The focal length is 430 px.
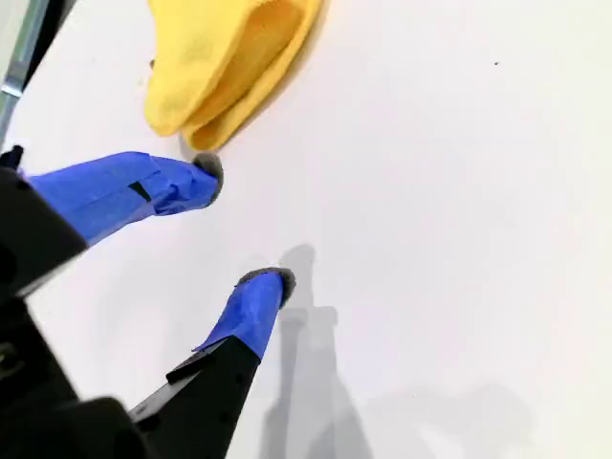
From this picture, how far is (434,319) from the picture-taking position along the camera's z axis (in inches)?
5.35

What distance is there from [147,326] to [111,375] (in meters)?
0.04

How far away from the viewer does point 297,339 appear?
0.17m

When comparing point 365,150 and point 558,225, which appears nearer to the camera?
point 558,225

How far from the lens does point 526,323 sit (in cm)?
11.9

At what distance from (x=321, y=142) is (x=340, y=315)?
0.234ft

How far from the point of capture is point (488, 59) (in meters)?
0.14

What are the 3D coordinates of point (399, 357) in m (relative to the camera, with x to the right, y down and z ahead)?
(0.029, 0.042, 0.141)

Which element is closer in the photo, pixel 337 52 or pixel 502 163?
pixel 502 163

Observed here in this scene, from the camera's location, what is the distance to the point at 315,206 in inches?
6.90

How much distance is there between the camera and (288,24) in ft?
0.65

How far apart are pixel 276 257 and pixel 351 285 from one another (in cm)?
3.9

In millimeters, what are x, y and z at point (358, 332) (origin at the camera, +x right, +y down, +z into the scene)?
(17, 36, 152)

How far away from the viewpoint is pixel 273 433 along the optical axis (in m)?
0.17

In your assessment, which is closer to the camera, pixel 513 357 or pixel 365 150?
pixel 513 357

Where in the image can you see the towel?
(229,57)

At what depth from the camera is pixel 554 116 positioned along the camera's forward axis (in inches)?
4.94

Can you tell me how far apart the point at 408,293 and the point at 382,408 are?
1.51 inches
